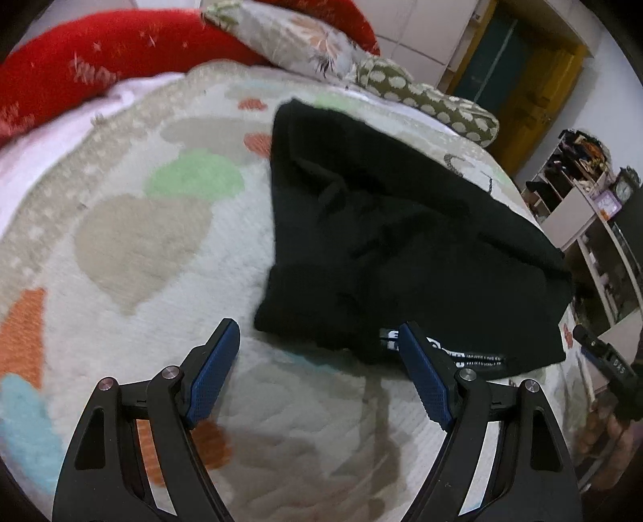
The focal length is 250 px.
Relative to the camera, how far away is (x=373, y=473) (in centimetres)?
9.9

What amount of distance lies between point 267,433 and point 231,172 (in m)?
0.209

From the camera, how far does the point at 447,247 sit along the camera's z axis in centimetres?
20.1

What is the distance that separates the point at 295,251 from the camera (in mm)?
158

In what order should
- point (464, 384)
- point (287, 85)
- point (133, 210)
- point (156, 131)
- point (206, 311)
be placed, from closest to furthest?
point (464, 384), point (206, 311), point (133, 210), point (156, 131), point (287, 85)

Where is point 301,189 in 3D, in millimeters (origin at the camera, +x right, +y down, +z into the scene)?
(-13, -60, 197)

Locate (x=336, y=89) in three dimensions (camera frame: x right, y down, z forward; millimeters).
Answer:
(42, -397, 465)

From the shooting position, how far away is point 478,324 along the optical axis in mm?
168

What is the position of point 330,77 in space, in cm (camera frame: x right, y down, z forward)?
(3.1, -44.0, 46.7)

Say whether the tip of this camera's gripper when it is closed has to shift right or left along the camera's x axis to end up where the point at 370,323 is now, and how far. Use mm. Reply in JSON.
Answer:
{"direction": "right", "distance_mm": 31}

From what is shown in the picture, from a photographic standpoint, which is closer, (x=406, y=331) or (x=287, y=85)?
(x=406, y=331)

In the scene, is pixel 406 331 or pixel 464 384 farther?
pixel 406 331

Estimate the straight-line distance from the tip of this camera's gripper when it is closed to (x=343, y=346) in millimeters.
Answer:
20

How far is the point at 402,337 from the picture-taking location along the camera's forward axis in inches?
4.35

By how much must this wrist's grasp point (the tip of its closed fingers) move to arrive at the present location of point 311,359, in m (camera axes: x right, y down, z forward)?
(-0.004, 0.020, 0.003)

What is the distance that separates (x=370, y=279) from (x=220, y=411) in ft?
0.395

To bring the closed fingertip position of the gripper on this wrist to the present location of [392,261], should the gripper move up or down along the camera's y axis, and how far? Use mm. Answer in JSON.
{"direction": "up", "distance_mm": 36}

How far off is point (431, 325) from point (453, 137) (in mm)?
546

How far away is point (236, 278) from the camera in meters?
0.152

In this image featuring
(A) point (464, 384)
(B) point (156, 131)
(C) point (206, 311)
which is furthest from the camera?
(B) point (156, 131)

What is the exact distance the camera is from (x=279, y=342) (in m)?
0.135

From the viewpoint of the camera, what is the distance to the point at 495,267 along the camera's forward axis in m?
0.210

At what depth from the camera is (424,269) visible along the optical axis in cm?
18.1

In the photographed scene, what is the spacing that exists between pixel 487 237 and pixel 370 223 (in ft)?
0.486

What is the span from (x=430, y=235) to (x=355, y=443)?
0.565 ft

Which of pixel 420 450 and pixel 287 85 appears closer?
pixel 420 450

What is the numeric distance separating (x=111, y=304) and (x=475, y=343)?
0.260 metres
